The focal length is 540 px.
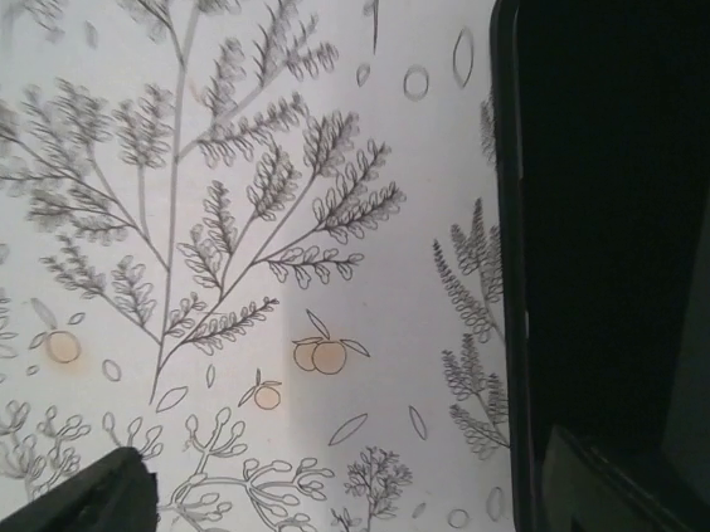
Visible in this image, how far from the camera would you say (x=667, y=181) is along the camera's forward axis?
0.396ft

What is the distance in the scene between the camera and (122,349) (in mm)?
139

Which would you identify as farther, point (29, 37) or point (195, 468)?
point (195, 468)

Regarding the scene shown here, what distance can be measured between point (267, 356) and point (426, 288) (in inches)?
1.74

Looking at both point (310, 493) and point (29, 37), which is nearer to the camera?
point (29, 37)

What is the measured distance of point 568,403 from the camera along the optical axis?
13.8 centimetres

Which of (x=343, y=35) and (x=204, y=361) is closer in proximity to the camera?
(x=343, y=35)

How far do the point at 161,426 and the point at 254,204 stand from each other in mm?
67

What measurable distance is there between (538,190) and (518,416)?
5.9 cm

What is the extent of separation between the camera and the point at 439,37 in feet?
0.384

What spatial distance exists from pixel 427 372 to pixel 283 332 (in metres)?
0.038

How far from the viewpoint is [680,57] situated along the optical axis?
0.113m

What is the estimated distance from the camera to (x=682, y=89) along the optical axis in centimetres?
11.4

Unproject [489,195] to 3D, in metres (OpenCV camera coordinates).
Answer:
(0.031, -0.016, 0.126)

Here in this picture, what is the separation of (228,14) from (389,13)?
35 mm

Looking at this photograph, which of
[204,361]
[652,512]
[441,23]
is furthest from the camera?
[204,361]

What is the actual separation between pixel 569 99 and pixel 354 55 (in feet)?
0.155

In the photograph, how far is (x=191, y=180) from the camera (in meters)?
0.127

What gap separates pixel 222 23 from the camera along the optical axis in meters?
0.118

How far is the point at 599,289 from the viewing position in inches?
5.09

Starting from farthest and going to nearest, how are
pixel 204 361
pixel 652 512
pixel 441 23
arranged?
1. pixel 204 361
2. pixel 441 23
3. pixel 652 512

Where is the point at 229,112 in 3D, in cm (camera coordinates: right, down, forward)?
(-2.8, -3.5, 12.3)

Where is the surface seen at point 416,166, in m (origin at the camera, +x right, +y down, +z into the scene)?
(0.014, -0.023, 0.125)
